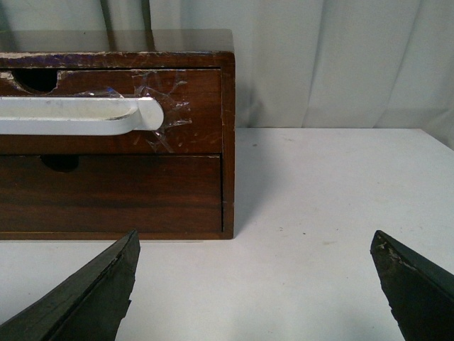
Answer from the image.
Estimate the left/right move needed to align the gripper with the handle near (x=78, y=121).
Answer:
Estimate: 12.7 centimetres left.
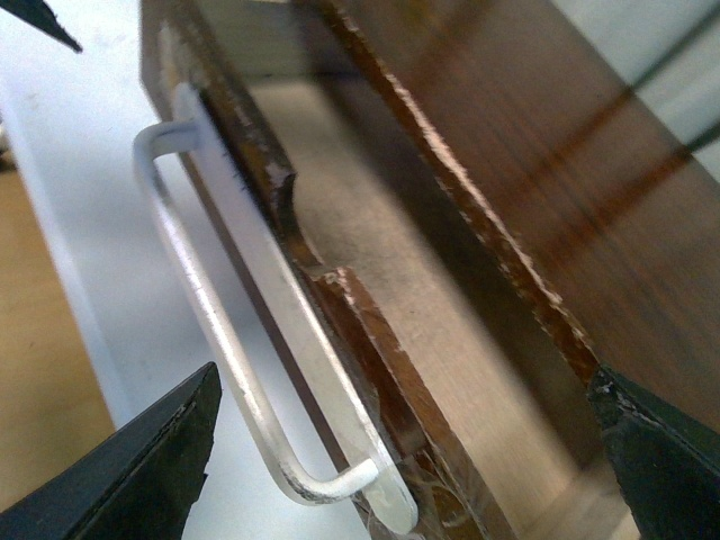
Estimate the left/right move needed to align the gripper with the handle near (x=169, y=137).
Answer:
Estimate: 9.0 centimetres left.
